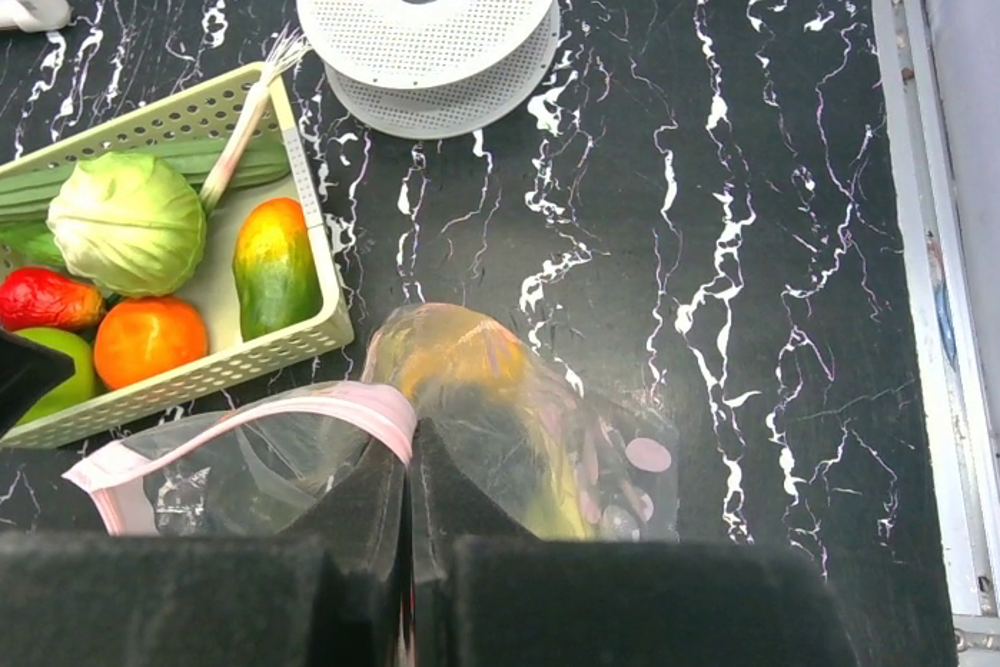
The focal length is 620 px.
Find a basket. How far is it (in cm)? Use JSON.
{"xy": [198, 113], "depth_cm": 46.4}
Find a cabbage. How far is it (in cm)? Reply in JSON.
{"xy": [126, 213], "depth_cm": 39.7}
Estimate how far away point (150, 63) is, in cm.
57.0
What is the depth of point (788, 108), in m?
0.447
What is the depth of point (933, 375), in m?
0.391
